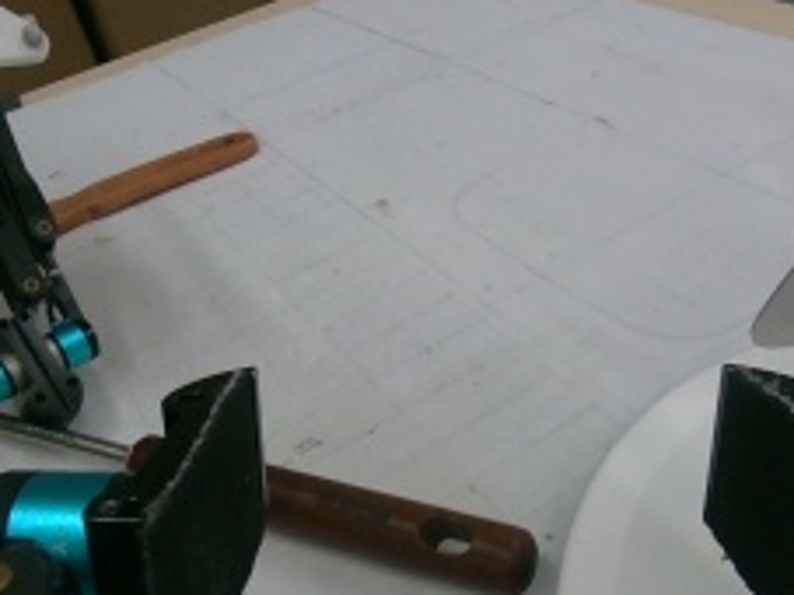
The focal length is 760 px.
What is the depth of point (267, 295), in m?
0.311
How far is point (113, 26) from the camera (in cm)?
173.4
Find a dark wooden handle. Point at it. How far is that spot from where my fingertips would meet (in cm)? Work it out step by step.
Where the fingertips would meet: at (470, 448), depth ≈ 11.2 cm
Dark wooden handle: at (473, 551), depth ≈ 19.5 cm
Ahead = object depth − fingertip depth = 19.5 − 11.2 = 8.3 cm
Right of the fingertips ≈ 0.8 cm
Down from the fingertips ≈ 3.3 cm
Total distance = √(ahead² + right² + down²) = √(8.3² + 0.8² + 3.3²) = 9.0 cm
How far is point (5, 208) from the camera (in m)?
0.263
